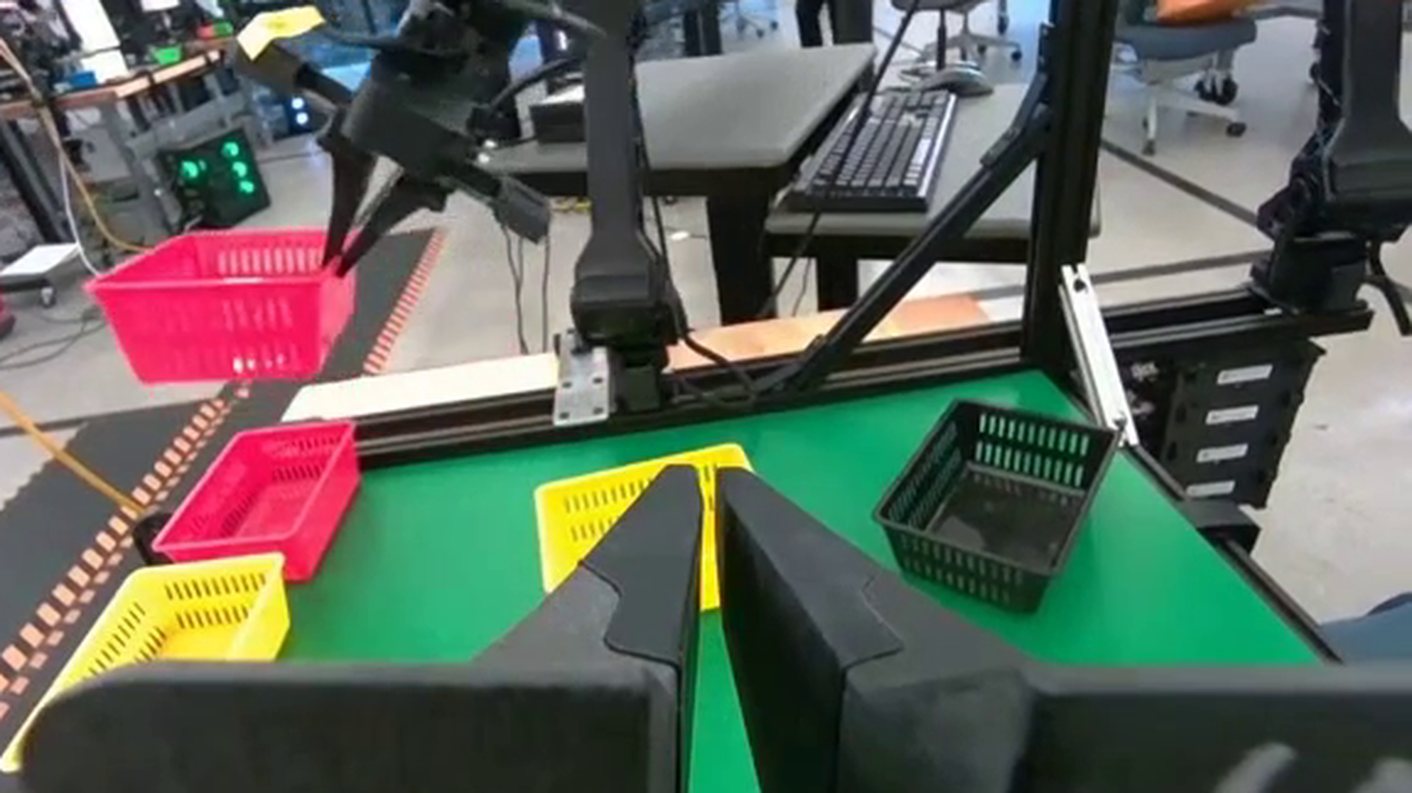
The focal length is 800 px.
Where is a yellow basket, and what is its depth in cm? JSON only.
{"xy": [192, 610], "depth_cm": 56.6}
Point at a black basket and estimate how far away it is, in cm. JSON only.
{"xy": [988, 499], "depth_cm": 57.5}
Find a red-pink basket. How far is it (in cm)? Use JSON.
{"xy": [268, 499], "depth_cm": 69.7}
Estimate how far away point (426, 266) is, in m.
3.405
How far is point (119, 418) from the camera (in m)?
2.649
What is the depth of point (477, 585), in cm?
58.2
